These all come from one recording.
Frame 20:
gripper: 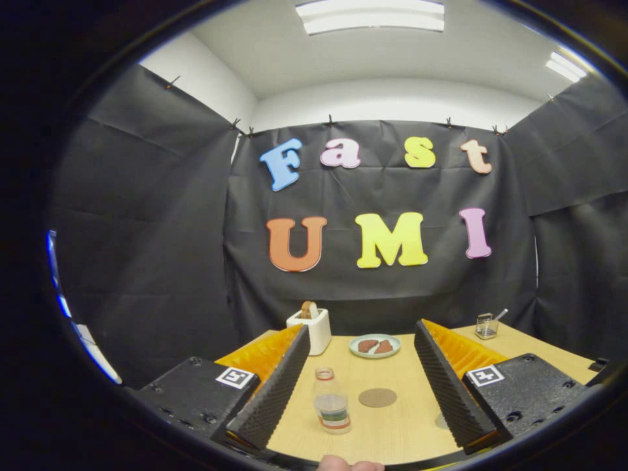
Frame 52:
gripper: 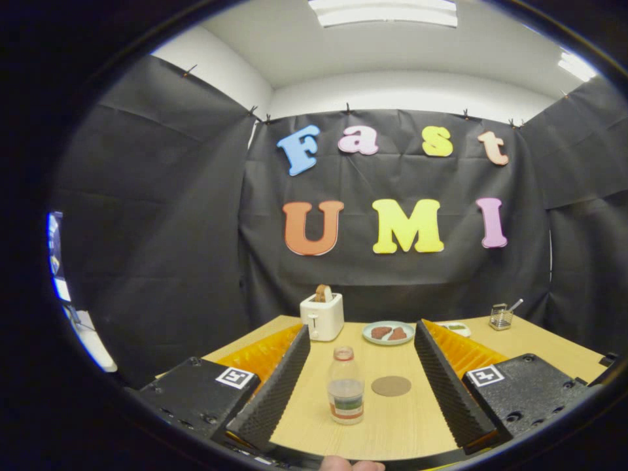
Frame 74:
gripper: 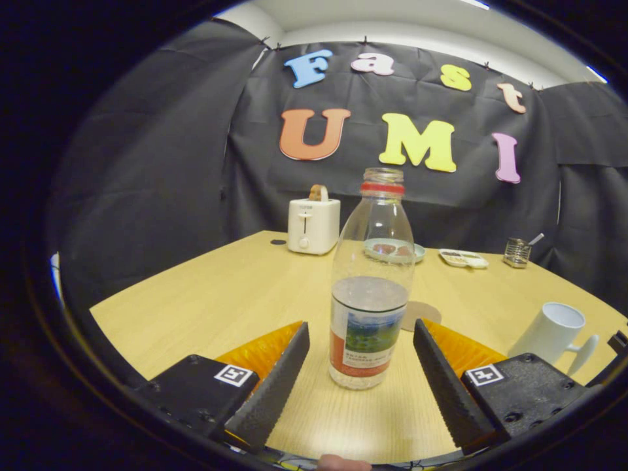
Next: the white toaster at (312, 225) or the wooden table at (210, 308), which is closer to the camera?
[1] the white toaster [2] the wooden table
2
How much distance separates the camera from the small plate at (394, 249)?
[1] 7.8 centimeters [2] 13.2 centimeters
2
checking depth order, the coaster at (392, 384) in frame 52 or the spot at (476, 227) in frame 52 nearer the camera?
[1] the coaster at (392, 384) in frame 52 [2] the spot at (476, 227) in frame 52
1
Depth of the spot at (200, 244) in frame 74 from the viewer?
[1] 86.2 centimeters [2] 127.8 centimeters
1
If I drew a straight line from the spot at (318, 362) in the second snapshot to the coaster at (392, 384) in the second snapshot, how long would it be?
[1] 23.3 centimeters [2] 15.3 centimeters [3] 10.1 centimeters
1
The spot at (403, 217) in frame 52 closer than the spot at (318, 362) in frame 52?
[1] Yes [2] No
2
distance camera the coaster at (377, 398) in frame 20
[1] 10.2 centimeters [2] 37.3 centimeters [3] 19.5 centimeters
2
